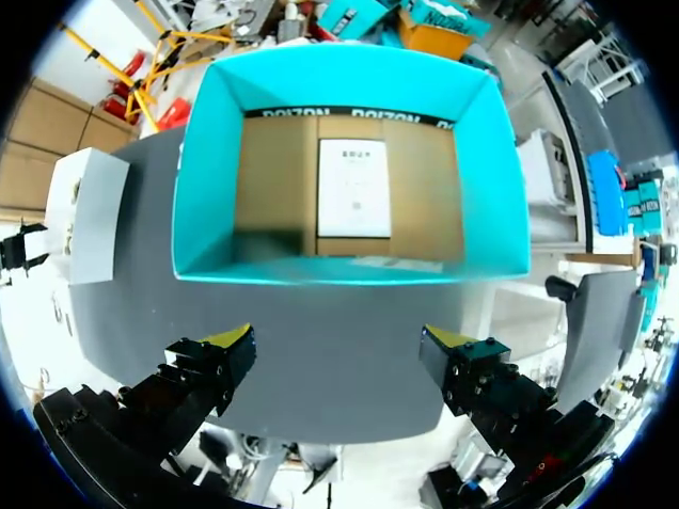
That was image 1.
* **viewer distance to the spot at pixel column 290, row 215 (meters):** 0.345
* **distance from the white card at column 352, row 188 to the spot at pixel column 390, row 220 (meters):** 0.077
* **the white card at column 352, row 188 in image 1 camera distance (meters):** 0.345
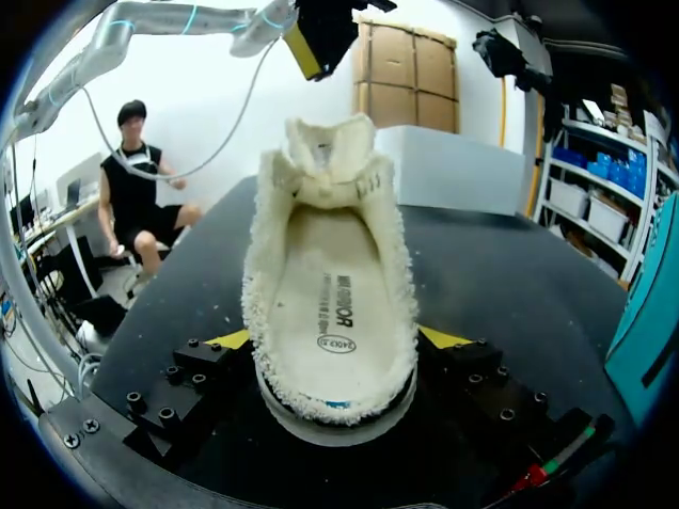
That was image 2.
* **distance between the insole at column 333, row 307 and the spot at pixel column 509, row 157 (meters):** 0.463
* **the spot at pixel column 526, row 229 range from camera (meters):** 0.321
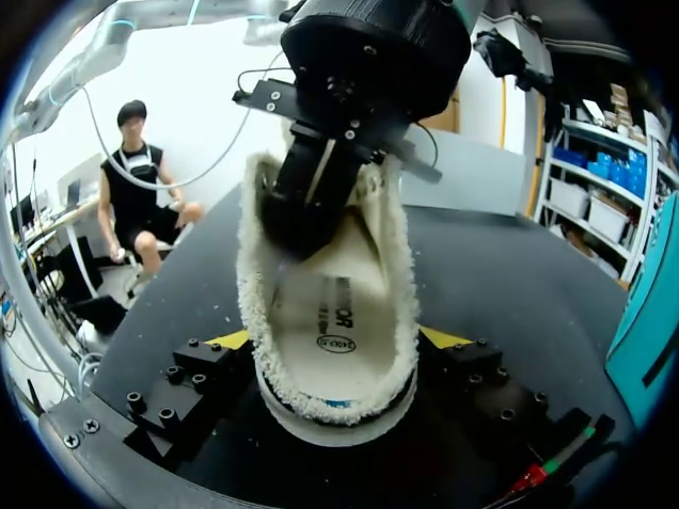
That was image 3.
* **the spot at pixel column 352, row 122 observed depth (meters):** 0.102
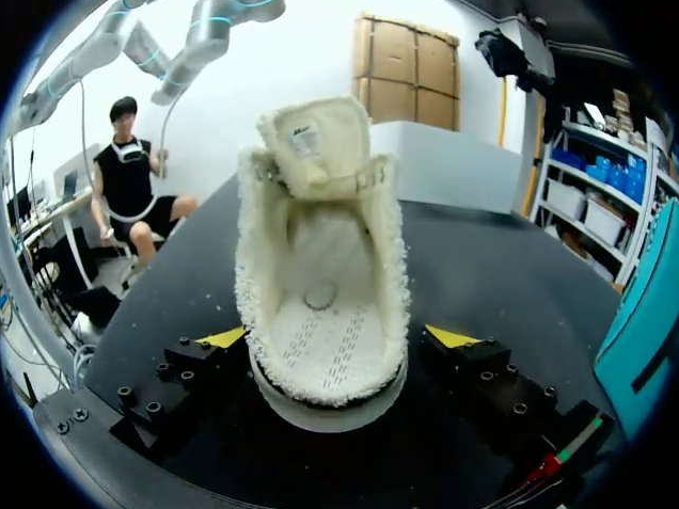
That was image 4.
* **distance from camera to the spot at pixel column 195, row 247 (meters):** 0.214
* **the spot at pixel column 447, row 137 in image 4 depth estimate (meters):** 0.322
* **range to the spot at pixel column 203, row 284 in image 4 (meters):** 0.163
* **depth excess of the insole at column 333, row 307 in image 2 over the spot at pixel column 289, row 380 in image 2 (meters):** 0.044
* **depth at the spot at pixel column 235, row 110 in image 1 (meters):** 0.288
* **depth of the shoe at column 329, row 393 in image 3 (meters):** 0.072
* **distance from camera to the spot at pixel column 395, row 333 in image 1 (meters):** 0.353
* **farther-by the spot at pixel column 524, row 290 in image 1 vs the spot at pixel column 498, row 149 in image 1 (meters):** 0.130
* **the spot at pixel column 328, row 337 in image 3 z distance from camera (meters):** 0.101
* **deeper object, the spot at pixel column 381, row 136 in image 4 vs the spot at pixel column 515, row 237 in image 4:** spot at pixel column 381, row 136 in image 4
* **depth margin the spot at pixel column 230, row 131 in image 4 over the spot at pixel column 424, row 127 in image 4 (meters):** 0.979
